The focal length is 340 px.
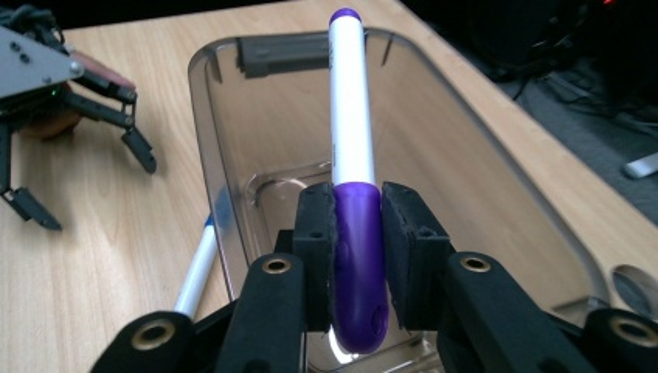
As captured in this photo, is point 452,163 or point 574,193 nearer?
point 452,163

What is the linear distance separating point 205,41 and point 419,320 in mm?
454

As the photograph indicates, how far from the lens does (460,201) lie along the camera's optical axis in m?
0.234

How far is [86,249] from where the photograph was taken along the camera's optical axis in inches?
10.22

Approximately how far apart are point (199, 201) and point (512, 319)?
0.282 metres

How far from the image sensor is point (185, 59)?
40.6 centimetres

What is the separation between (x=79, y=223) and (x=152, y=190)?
0.193 feet

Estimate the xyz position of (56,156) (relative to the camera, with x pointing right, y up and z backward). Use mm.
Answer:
(-247, 28, -305)

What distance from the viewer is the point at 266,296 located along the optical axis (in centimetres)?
6.0

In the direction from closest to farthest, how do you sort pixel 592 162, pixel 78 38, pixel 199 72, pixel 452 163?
pixel 199 72 < pixel 452 163 < pixel 78 38 < pixel 592 162

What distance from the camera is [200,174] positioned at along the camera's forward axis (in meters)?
0.313

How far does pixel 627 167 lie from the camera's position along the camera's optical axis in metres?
1.323

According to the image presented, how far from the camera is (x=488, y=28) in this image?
56.98 inches

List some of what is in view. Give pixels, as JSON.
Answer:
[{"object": "marker", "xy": [351, 117]}]

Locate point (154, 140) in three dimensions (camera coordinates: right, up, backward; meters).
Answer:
(-0.171, 0.045, -0.330)

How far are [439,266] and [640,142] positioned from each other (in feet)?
6.349

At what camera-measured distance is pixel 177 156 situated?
0.322 metres

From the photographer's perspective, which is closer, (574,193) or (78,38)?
(574,193)
